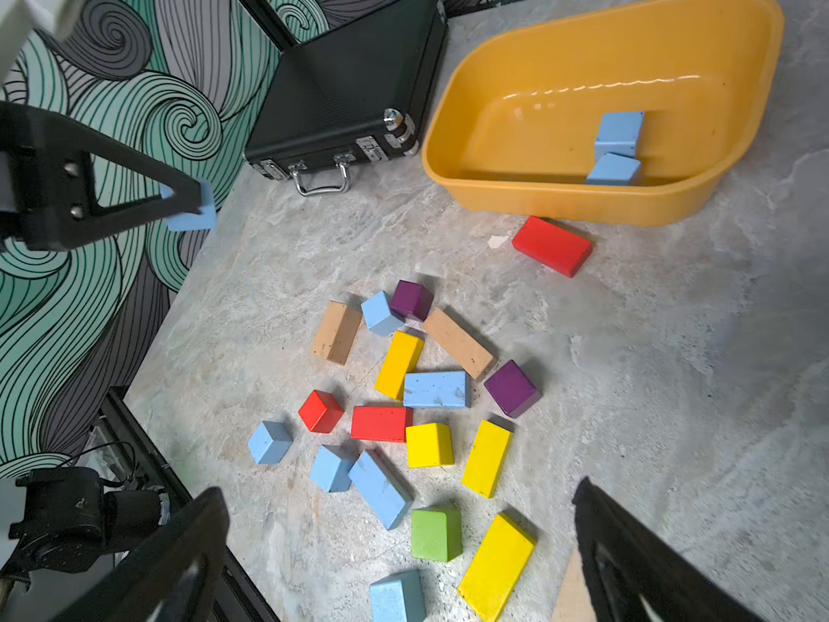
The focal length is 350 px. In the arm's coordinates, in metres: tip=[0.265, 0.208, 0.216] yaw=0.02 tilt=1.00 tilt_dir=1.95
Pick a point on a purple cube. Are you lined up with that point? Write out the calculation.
Purple cube: pixel (513, 390)
Spot straight below the gripper: (528, 495)
Gap right in the picture ≈ 0.004 m
Gap up in the picture ≈ 0.068 m
Picture right, in the arm's axes = (cos(yaw), sin(yaw)) = (cos(0.02), sin(0.02)) = (1.000, 0.020)
Picture up, in the arm's axes = (-sin(yaw), cos(yaw)) = (-0.020, 1.000)
Move = gap right * picture right + gap up * picture up = 0.004 * (1.000, 0.020) + 0.068 * (-0.020, 1.000) = (0.003, 0.068) m
Target = tip + move = (0.265, 0.208) + (0.003, 0.068) = (0.268, 0.276) m
Distance to move = sqrt(0.003^2 + 0.068^2) = 0.068 m
Lined up (within 0.02 m)? 0.068 >= 0.02, so no
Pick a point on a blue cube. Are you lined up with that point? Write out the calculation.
Blue cube: pixel (333, 463)
Spot straight below the gripper: (528, 495)
Gap right in the picture ≈ -0.164 m
Gap up in the picture ≈ 0.022 m
Picture right, in the arm's axes = (cos(yaw), sin(yaw)) = (cos(0.02), sin(0.02)) = (1.000, 0.020)
Picture up, in the arm's axes = (-sin(yaw), cos(yaw)) = (-0.020, 1.000)
Move = gap right * picture right + gap up * picture up = -0.164 * (1.000, 0.020) + 0.022 * (-0.020, 1.000) = (-0.164, 0.019) m
Target = tip + move = (0.265, 0.208) + (-0.164, 0.019) = (0.101, 0.227) m
Distance to move = sqrt((-0.164)^2 + 0.019^2) = 0.165 m
Lined up (within 0.02 m)? 0.165 >= 0.02, so no
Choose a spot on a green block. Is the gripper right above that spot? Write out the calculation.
Green block: pixel (437, 527)
Spot straight below the gripper: (528, 495)
Gap right in the picture ≈ -0.064 m
Gap up in the picture ≈ -0.021 m
Picture right, in the arm's axes = (cos(yaw), sin(yaw)) = (cos(0.02), sin(0.02)) = (1.000, 0.020)
Picture up, in the arm's axes = (-sin(yaw), cos(yaw)) = (-0.020, 1.000)
Move = gap right * picture right + gap up * picture up = -0.064 * (1.000, 0.020) + (-0.021) * (-0.020, 1.000) = (-0.064, -0.022) m
Target = tip + move = (0.265, 0.208) + (-0.064, -0.022) = (0.201, 0.186) m
Distance to move = sqrt((-0.064)^2 + (-0.022)^2) = 0.068 m
Lined up (within 0.02 m)? 0.068 >= 0.02, so no
